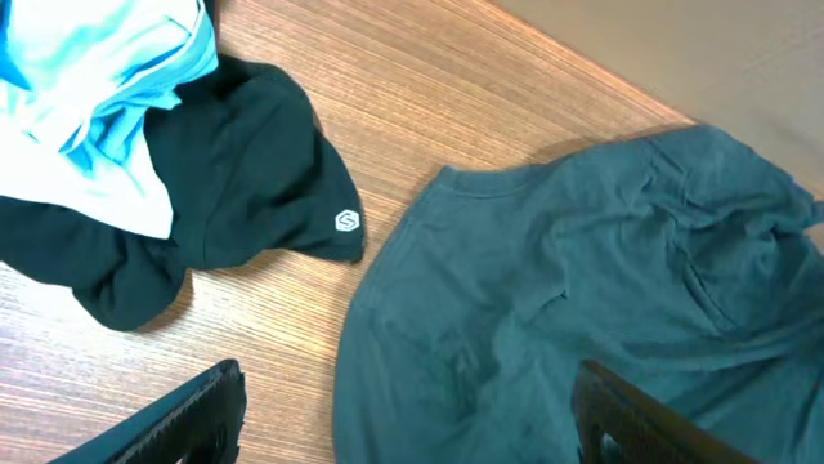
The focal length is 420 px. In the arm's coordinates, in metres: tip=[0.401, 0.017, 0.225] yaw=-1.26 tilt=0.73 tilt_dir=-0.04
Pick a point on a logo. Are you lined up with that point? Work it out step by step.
Logo: at (348, 219)
Going straight down, the gripper lands at: (316, 341)
Error right in the image ≈ 0.018 m
Error up in the image ≈ 0.094 m
Image right, in the arm's axes = (cos(yaw), sin(yaw)) = (cos(-1.26), sin(-1.26)) = (0.306, -0.952)
Image up, in the arm's axes = (-sin(yaw), cos(yaw)) = (0.952, 0.306)
Move = error right × image right + error up × image up = 0.018 × (0.306, -0.952) + 0.094 × (0.952, 0.306) = (0.095, 0.012) m
New position = tip + move = (0.401, 0.017) + (0.095, 0.012) = (0.496, 0.029) m
Length of the move = √(0.095² + 0.012²) = 0.096 m
Lined up (within 0.02 m)? 0.096 ≥ 0.02, so no
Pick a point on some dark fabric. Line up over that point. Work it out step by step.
Dark fabric: at (250, 168)
Going straight down, the gripper lands at: (316, 341)
Error right in the image ≈ -0.056 m
Error up in the image ≈ 0.120 m
Image right, in the arm's axes = (cos(yaw), sin(yaw)) = (cos(-1.26), sin(-1.26)) = (0.306, -0.952)
Image up, in the arm's axes = (-sin(yaw), cos(yaw)) = (0.952, 0.306)
Move = error right × image right + error up × image up = -0.056 × (0.306, -0.952) + 0.120 × (0.952, 0.306) = (0.097, 0.090) m
New position = tip + move = (0.401, 0.017) + (0.097, 0.090) = (0.498, 0.107) m
Length of the move = √(0.097² + 0.090²) = 0.132 m
Lined up before the move (within 0.02 m)? 0.132 ≥ 0.02, so no
